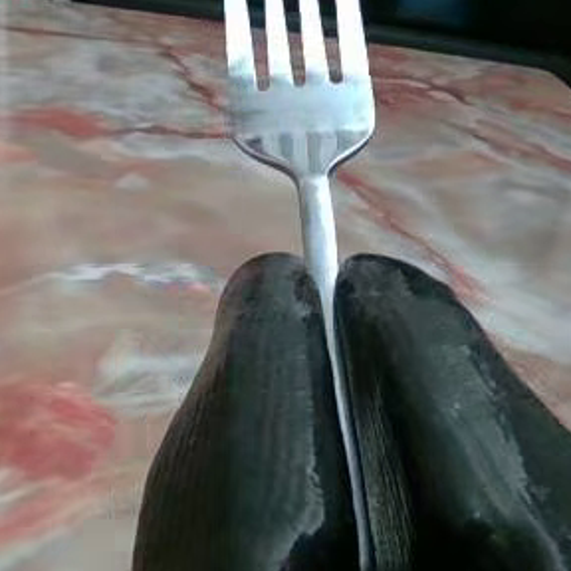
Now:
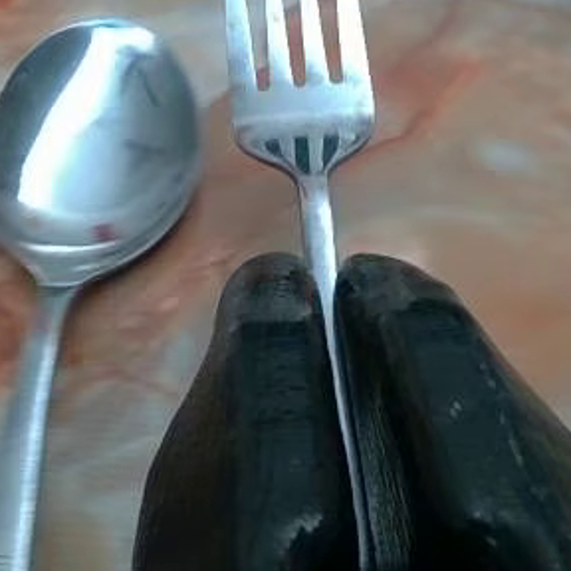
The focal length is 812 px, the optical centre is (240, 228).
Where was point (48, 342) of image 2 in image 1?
out of view
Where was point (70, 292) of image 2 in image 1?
out of view
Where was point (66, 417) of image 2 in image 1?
out of view
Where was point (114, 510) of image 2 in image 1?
out of view
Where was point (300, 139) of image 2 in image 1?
moved
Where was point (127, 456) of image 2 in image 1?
out of view
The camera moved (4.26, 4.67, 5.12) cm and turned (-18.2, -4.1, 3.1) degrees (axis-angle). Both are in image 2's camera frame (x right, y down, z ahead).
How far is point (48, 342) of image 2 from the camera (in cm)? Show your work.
In image 1: out of view, so can't triangulate
Depth by eye ≈ 12.9 cm
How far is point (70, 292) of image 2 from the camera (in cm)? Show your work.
In image 1: out of view, so can't triangulate
Depth by eye ≈ 13.4 cm
